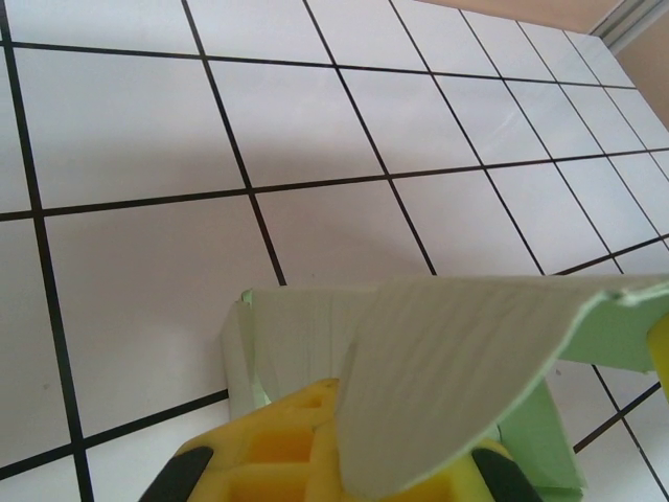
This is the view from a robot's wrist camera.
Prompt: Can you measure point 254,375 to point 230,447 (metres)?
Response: 0.100 m

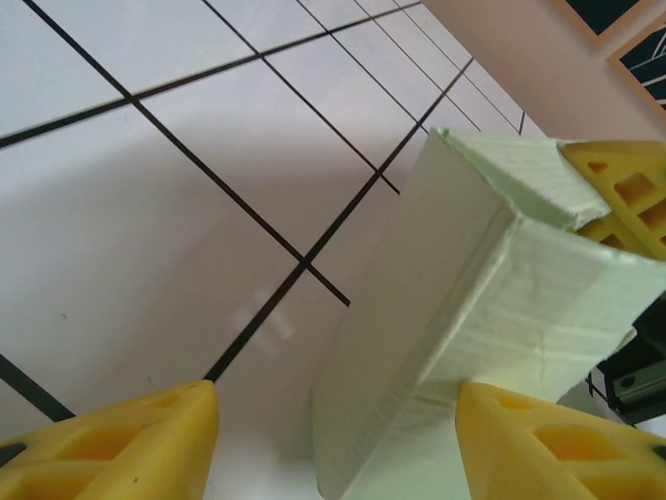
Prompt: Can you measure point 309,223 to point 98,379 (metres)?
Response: 0.110 m

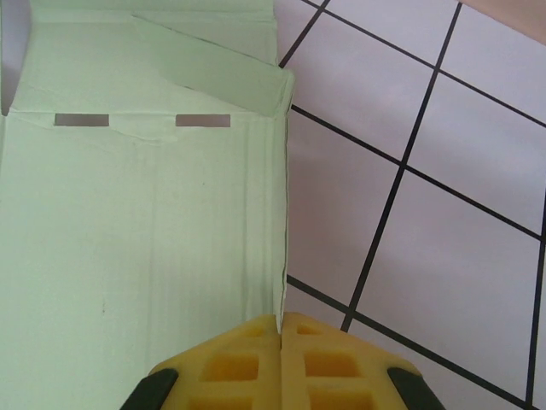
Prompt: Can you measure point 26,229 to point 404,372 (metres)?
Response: 0.130 m

